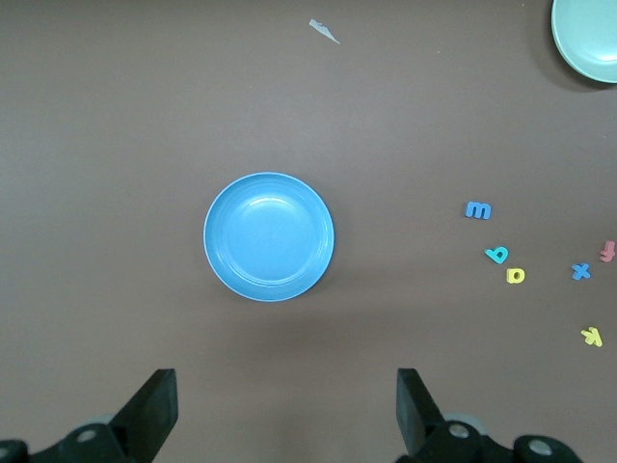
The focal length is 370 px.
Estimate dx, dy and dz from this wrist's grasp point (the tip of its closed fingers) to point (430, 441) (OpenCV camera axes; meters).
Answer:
(0.044, -0.004, -0.060)

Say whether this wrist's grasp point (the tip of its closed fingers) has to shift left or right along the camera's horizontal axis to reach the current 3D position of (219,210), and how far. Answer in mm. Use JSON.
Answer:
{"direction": "left", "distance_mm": 131}

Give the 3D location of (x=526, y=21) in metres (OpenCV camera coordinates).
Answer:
(0.320, -0.318, 0.550)

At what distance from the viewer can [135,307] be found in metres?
0.608

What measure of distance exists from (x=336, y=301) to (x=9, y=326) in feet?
1.786

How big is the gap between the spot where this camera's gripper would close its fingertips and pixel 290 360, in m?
0.474

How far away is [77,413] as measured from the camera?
0.631 m

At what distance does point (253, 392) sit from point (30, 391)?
0.378 metres

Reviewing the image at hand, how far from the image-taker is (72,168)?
58.3 cm

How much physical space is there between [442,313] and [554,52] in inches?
17.00

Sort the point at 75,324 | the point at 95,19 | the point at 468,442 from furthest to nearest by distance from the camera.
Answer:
the point at 75,324, the point at 95,19, the point at 468,442

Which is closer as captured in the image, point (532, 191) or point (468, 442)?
point (468, 442)

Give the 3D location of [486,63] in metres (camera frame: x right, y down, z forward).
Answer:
(0.263, -0.260, 0.558)

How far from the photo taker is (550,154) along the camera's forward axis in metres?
0.573

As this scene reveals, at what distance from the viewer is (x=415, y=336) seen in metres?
0.608

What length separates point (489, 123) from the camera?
1.866ft

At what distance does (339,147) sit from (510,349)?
17.00 inches

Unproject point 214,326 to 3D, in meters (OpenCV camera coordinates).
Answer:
(-0.159, 0.148, 0.610)

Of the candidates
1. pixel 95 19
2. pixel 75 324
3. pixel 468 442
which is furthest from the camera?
pixel 75 324

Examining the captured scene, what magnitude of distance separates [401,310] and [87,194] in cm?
53.4

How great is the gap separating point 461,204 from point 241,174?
34.7 centimetres

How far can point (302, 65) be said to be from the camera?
1.843ft

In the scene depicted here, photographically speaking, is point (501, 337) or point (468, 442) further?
point (501, 337)

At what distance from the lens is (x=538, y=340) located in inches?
23.92

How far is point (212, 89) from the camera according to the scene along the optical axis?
0.567 m

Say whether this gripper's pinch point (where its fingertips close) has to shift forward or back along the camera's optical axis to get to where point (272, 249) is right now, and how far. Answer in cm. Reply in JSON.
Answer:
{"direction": "forward", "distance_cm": 42.3}

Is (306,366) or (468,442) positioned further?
(306,366)
